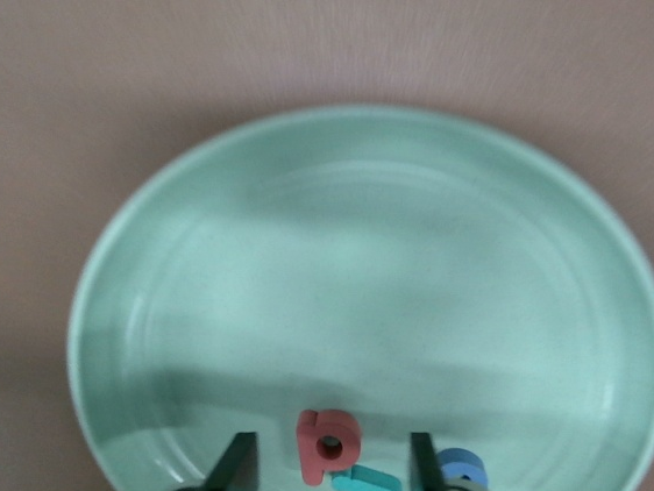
- Looking through the wrist camera, do I go up or down to face the green plate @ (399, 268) head-on? Answer in JSON.
- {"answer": "up"}
- Please report the distance between the lens and the green plate. In millimetres, please. Answer in JSON.
- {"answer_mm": 146}
- Sideways adjustment for the green plate in millimetres? Answer in JSON. Positive means left.
- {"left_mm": -23}
